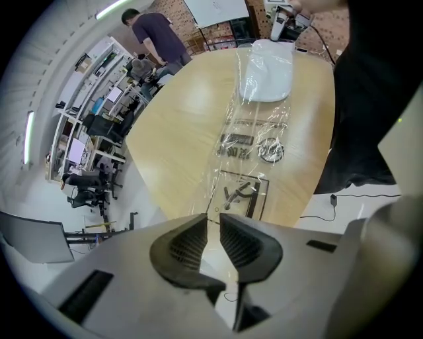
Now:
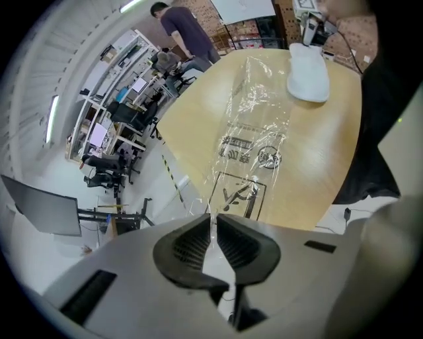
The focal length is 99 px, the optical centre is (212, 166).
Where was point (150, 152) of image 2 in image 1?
[130, 164]
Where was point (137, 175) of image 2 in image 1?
[120, 189]
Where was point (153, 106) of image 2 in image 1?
[129, 115]
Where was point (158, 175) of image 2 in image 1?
[140, 187]
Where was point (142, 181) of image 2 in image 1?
[126, 194]
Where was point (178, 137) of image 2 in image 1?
[141, 151]
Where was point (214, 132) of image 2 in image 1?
[172, 144]
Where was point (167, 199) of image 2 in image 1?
[152, 212]
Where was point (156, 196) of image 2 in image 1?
[142, 209]
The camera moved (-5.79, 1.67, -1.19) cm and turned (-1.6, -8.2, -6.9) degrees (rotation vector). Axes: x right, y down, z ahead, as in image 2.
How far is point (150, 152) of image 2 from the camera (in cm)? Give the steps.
Same point in image 1: (130, 164)
Lens distortion: too large to triangulate
Depth by eye: about 190.0 cm
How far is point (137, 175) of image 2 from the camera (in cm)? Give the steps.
Same point in image 1: (120, 189)
Lens distortion: too large to triangulate
Depth by eye: about 191.9 cm
